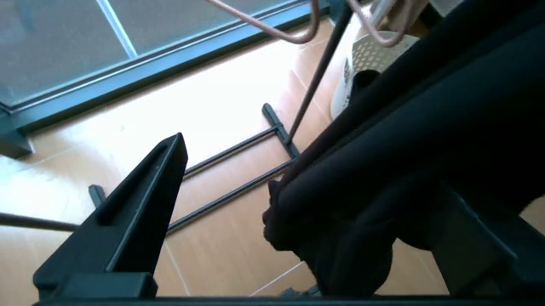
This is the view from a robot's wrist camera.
In this photo, of the surface at (182, 245) and the surface at (534, 219), the one closer to the camera is the surface at (182, 245).
From where the picture was taken, the surface at (104, 77) is about 112cm away.
In the real scene, the surface at (534, 219) and the surface at (86, 206) are separated by 178cm, point to point.
